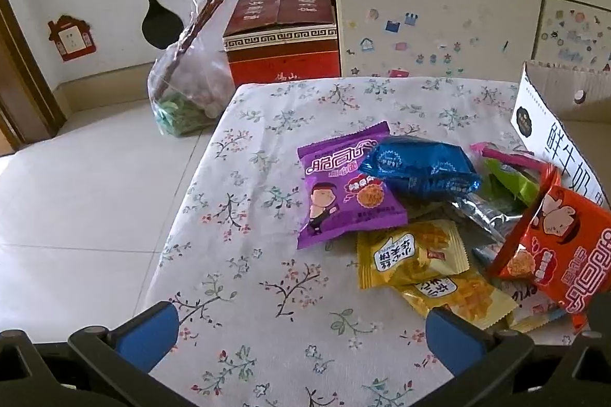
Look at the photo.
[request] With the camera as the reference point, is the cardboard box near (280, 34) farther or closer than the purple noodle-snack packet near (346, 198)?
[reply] farther
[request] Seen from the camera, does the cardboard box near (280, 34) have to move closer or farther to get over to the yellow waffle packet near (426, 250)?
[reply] closer
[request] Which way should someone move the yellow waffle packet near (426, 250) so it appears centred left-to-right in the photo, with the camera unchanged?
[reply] left
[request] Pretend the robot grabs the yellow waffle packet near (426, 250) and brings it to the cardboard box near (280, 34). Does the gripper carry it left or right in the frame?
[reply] left
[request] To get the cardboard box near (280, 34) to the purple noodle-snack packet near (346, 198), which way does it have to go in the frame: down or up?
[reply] down
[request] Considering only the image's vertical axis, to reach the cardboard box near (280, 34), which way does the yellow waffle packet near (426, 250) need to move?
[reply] up
